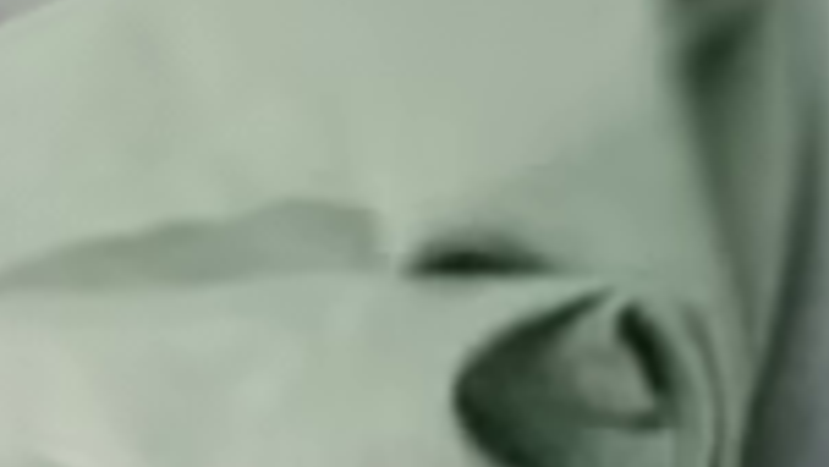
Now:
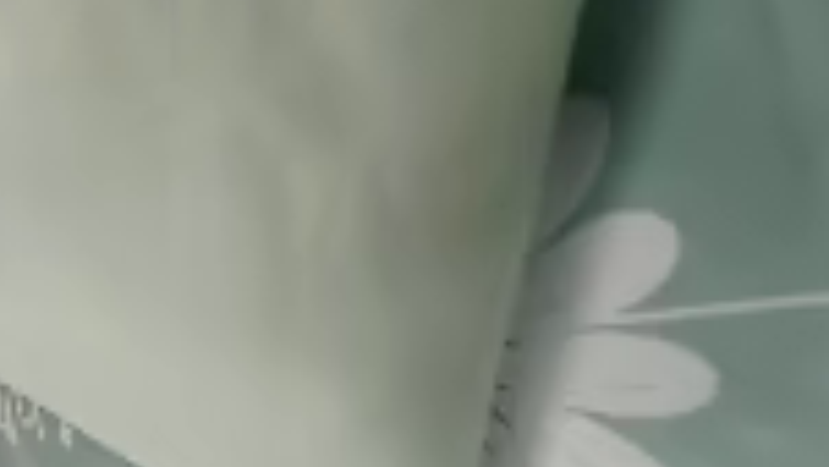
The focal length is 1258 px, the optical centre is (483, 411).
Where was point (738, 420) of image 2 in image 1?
out of view
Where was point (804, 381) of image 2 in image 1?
out of view
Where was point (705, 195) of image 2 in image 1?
out of view
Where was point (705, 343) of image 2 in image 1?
out of view
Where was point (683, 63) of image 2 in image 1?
out of view
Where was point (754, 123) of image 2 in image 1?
out of view
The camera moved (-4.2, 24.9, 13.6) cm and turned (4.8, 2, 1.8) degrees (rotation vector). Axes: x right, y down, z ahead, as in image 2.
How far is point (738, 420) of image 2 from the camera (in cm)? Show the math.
Same point in image 1: out of view, so can't triangulate
Estimated depth ≈ 18.5 cm
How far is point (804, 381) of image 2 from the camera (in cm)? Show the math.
Same point in image 1: out of view, so can't triangulate
Estimated depth ≈ 17.5 cm
